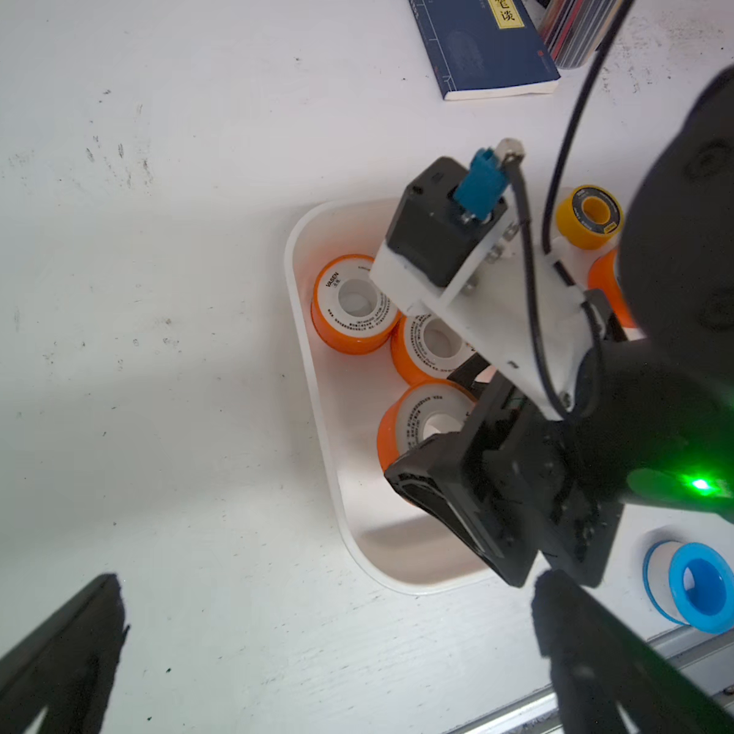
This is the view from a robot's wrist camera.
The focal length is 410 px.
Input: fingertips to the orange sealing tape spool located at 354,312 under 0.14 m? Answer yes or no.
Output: no
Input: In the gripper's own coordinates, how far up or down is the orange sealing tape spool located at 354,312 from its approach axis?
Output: 0.025 m down
